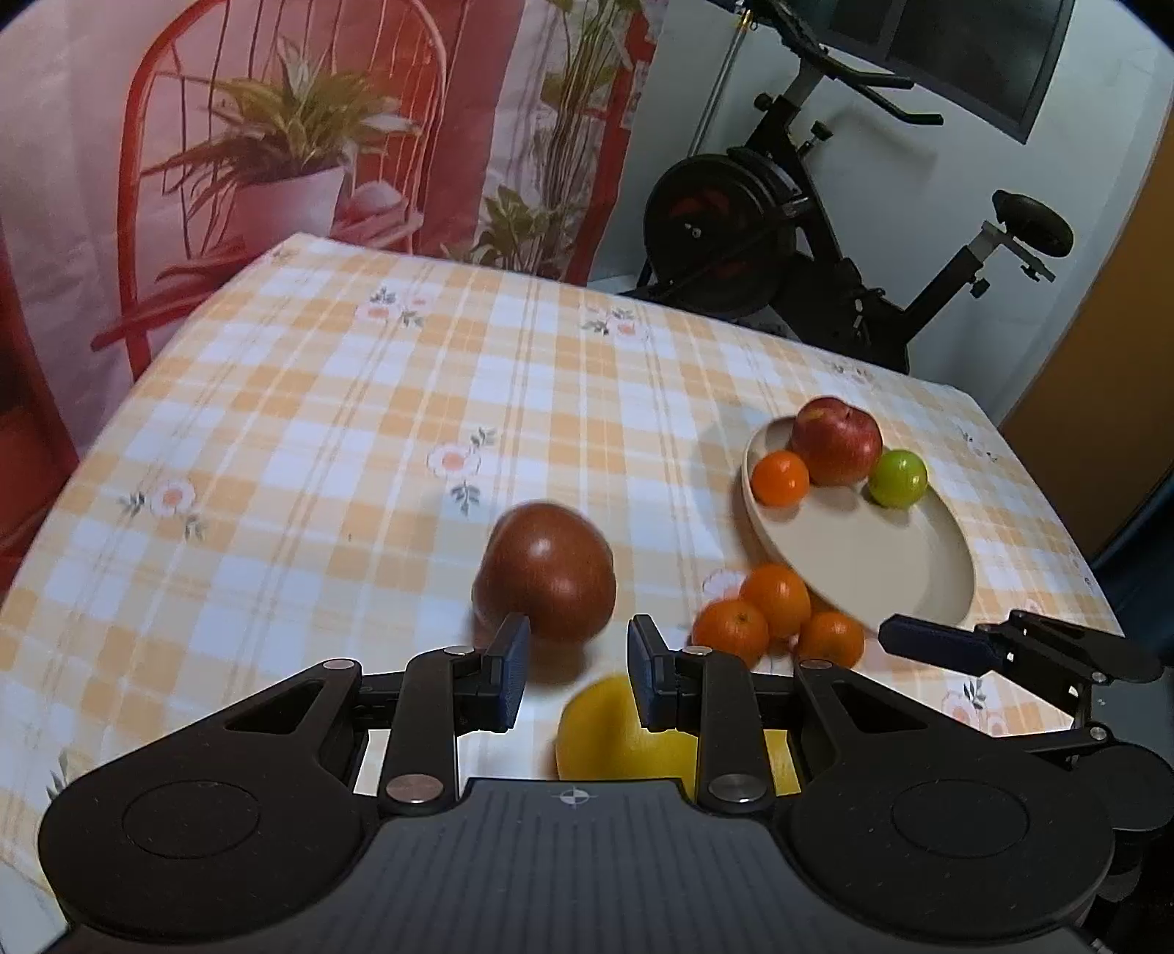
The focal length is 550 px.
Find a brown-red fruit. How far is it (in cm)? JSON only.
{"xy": [547, 569], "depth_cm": 20.5}
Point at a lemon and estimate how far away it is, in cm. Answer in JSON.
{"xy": [624, 734], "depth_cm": 17.2}
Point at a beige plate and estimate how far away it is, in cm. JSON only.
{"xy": [866, 558], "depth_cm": 32.8}
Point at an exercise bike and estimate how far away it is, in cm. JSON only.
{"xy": [793, 213], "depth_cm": 112.5}
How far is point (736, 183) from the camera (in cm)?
119.3
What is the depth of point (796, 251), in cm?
121.4
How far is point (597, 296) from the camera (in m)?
0.50
